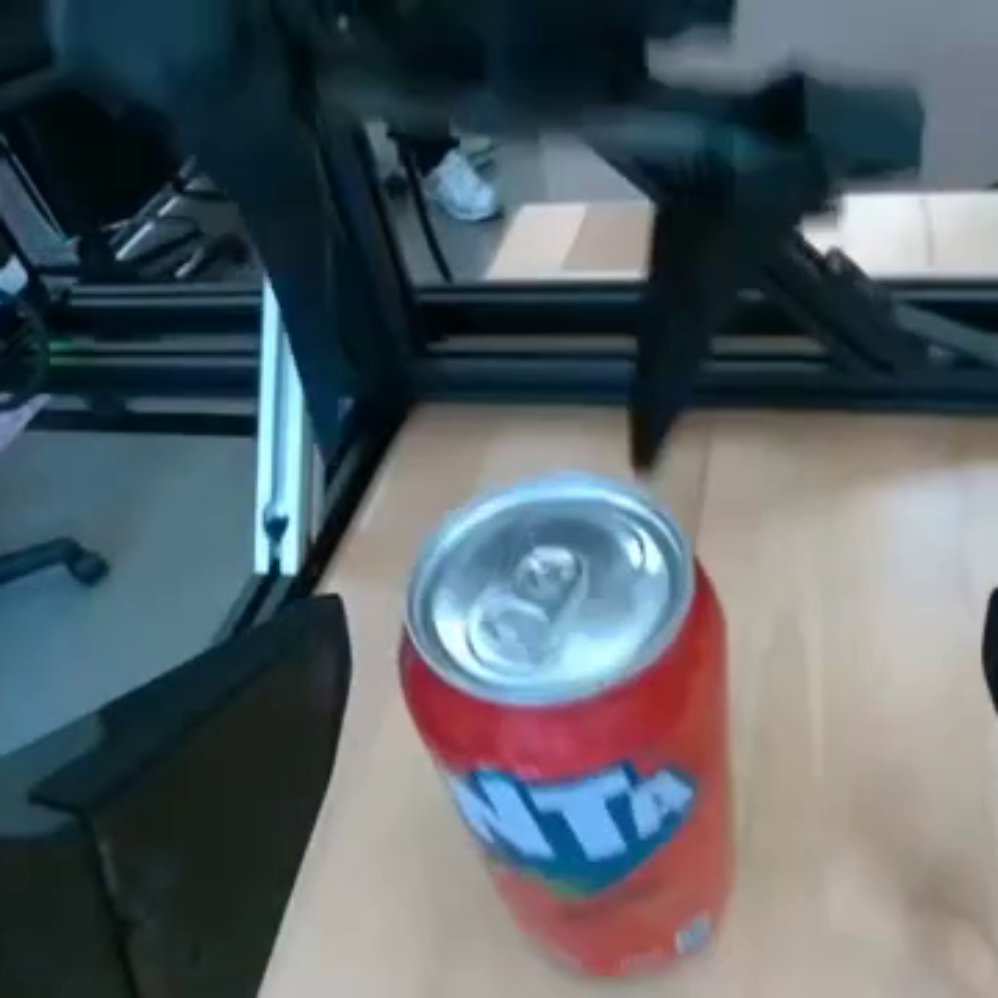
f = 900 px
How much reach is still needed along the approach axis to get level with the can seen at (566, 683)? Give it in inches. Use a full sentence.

The forward offset of the can seen at (566, 683) from the gripper's fingertips along the approach axis is 1.1 inches.

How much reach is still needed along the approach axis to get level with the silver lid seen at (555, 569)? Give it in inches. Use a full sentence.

The forward offset of the silver lid seen at (555, 569) from the gripper's fingertips along the approach axis is 1.8 inches.

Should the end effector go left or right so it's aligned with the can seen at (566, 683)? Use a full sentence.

From the hand's current position, the can seen at (566, 683) is to the left.

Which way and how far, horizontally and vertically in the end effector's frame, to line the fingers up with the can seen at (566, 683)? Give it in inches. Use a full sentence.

The sideways and vertical offset from the gripper's axis to the can seen at (566, 683) is 0.5 inches to the left and 0.9 inches down.

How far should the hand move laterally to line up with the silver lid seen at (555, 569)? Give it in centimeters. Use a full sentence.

The arm's lateral step to align the jaws with the silver lid seen at (555, 569) is 1.5 centimeters to the left.

